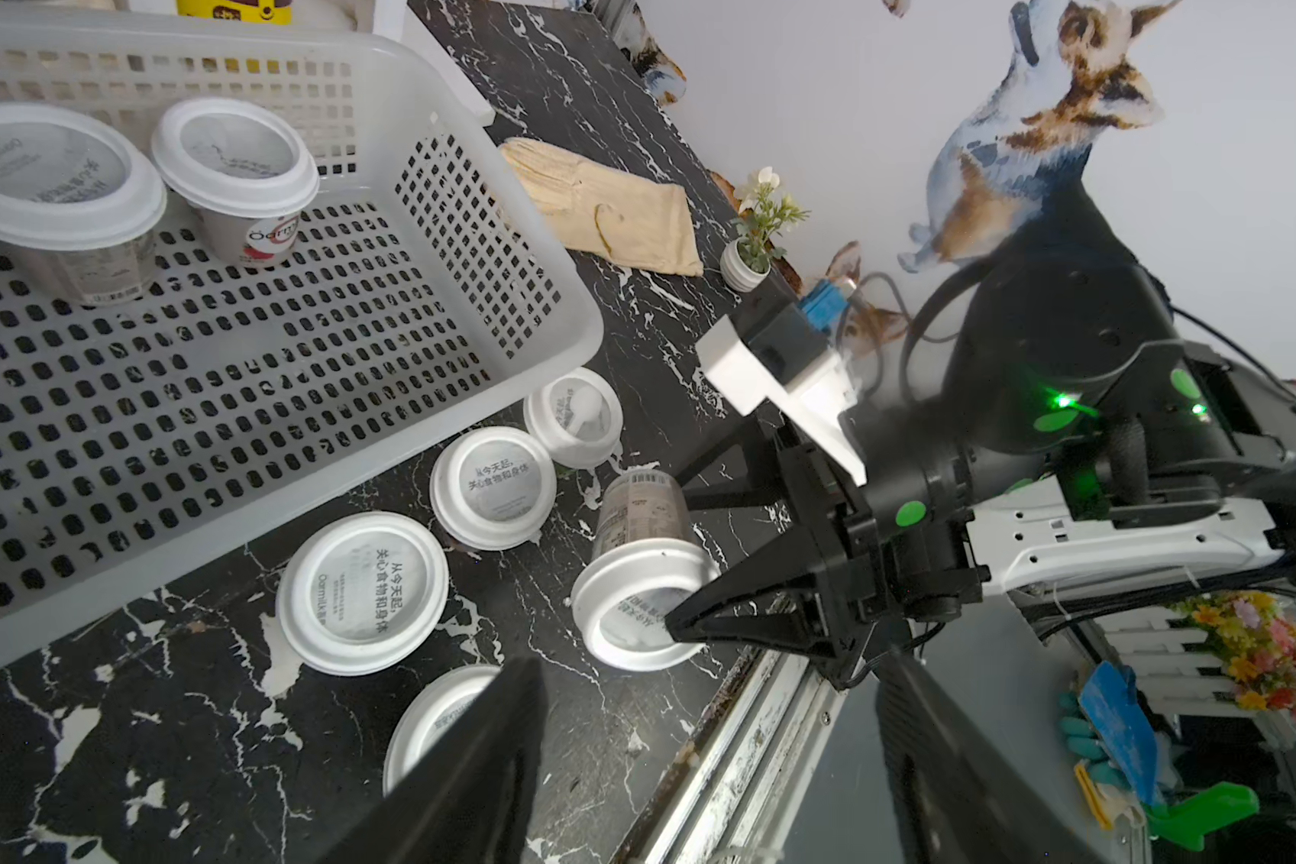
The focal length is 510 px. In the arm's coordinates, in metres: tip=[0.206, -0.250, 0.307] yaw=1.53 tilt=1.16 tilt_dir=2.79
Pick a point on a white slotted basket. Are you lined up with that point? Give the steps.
White slotted basket: pixel (195, 410)
Going straight down, the gripper lands at: (418, 738)
Gap right in the picture ≈ -0.162 m
Gap up in the picture ≈ 0.146 m
Picture right, in the arm's axes = (cos(yaw), sin(yaw)) = (cos(1.53), sin(1.53)) = (0.041, 0.999)
Picture up, in the arm's axes = (-sin(yaw), cos(yaw)) = (-0.999, 0.041)
Move = gap right × picture right + gap up × picture up = -0.162 × (0.041, 0.999) + 0.146 × (-0.999, 0.041) = (-0.152, -0.156) m
New position = tip + move = (0.206, -0.250) + (-0.152, -0.156) = (0.054, -0.406) m
Length of the move = √((-0.152)² + (-0.156)²) = 0.218 m
Lined up (within 0.02 m)? 0.218 ≥ 0.02, so no
